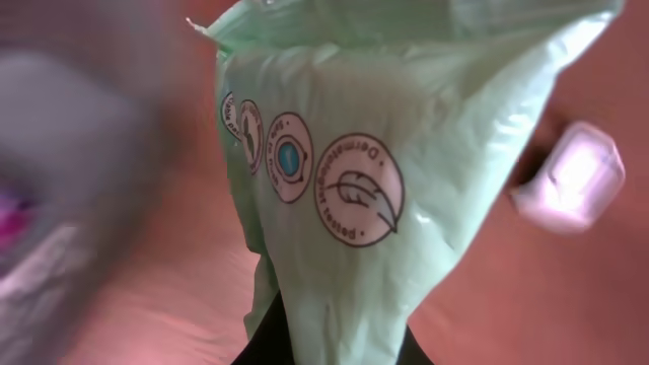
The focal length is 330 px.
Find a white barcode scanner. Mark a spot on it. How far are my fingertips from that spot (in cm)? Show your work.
Where the fingertips would meet: at (321, 300), depth ≈ 9.5 cm
White barcode scanner: at (568, 177), depth ≈ 47.5 cm
Ahead = object depth − fingertip depth = 47.5 − 9.5 = 38.0 cm
Right of the fingertips ≈ 35.5 cm
Down from the fingertips ≈ -4.2 cm
Straight-line distance = √(ahead² + right² + down²) = √(38.0² + 35.5² + (-4.2)²) = 52.2 cm
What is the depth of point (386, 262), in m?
0.067
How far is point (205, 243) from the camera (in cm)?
42.6
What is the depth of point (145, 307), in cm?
40.5
